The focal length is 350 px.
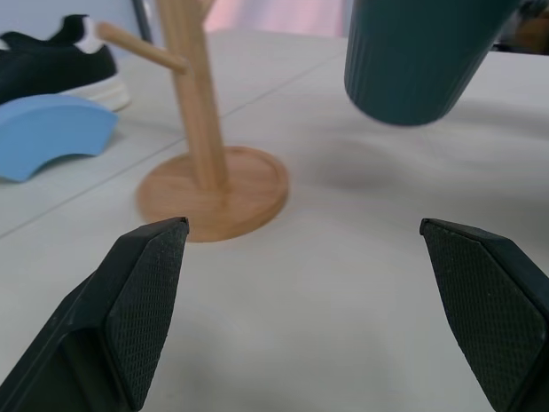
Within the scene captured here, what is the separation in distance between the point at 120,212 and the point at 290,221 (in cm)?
13.7

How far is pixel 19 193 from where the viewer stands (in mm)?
311

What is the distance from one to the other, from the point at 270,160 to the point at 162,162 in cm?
9.9

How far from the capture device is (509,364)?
6.5cm

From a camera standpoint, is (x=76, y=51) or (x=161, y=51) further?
(x=76, y=51)

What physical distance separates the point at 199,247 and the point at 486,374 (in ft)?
0.650

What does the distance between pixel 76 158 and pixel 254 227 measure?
0.220 metres

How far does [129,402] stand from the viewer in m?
0.066

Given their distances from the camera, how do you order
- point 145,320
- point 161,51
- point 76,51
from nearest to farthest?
point 145,320, point 161,51, point 76,51

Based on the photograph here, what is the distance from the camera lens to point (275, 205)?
0.268 meters

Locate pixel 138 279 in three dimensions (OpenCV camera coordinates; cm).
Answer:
(-2.7, 1.4, 6.9)

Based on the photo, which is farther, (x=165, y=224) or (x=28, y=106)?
(x=28, y=106)

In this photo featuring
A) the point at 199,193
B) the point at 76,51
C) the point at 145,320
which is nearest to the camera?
the point at 145,320

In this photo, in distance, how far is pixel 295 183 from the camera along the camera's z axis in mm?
302

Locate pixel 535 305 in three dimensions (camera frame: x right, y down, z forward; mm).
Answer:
(45, 17, 60)

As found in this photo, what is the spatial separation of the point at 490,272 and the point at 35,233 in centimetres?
29.8

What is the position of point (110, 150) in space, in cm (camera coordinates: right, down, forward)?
(-17.2, -5.8, 36.6)

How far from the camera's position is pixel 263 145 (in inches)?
14.12

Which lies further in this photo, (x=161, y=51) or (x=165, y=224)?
(x=161, y=51)

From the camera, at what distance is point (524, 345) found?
0.061 m

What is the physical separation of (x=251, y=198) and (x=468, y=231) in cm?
19.9

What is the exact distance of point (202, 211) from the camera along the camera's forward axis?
0.260m

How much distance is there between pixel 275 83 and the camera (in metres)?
0.510
